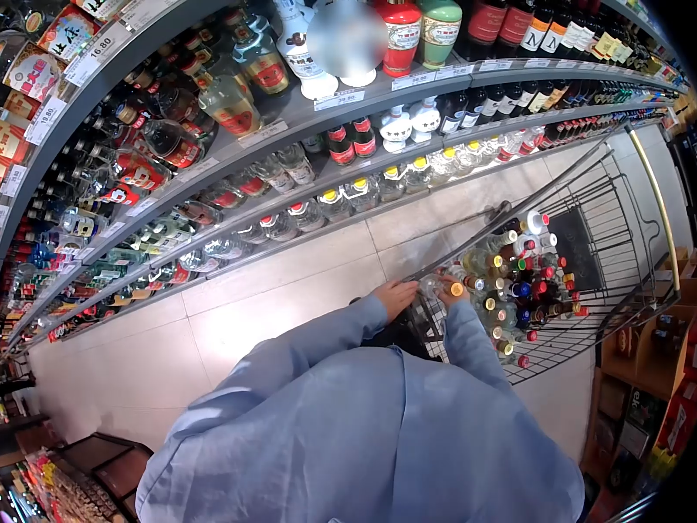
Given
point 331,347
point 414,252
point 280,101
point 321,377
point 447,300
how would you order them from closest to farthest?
point 321,377 < point 331,347 < point 280,101 < point 447,300 < point 414,252

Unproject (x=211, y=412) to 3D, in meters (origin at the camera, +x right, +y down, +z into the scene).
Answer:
(-0.124, 0.144, 0.198)

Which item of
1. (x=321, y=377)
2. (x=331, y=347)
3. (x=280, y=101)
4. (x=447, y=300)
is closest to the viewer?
(x=321, y=377)

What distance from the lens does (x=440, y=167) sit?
99.4 centimetres

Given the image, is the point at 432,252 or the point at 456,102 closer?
the point at 456,102

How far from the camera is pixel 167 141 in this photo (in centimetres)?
40.0

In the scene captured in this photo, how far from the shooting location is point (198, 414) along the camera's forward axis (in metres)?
0.196

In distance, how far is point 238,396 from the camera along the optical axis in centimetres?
22.3

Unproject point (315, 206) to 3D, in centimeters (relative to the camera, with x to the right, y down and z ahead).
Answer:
(-13.4, -22.7, 108.2)

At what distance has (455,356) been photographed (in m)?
0.493

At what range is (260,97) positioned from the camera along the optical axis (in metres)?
0.468

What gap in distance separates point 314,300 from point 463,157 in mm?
967

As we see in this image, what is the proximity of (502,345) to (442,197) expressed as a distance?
912 mm

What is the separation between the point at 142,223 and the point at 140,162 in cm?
22.7

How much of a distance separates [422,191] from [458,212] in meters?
0.276

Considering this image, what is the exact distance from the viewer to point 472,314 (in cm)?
53.2

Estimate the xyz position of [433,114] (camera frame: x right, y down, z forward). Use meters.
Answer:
(0.245, -0.402, 0.637)

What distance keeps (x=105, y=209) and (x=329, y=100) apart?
67.1 centimetres

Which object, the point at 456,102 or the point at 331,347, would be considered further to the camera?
the point at 456,102

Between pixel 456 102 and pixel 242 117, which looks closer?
pixel 242 117

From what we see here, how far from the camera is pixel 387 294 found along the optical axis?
555 millimetres

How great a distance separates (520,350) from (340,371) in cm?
65.2

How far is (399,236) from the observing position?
50.59 inches
